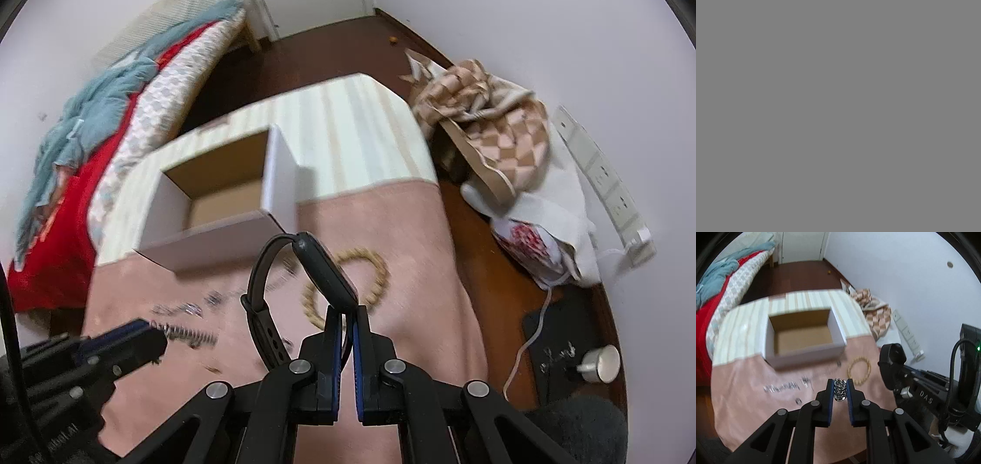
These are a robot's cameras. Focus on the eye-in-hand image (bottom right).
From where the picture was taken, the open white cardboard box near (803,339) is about 29.3 centimetres away.
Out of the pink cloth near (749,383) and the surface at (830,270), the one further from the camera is the surface at (830,270).
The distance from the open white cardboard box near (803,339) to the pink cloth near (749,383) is 19.7 centimetres.
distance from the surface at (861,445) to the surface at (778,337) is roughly 37.0 centimetres
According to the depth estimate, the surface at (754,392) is 19.8 centimetres from the camera.
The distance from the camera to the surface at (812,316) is 28.7 centimetres.
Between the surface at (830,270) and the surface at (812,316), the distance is 177.9 centimetres.
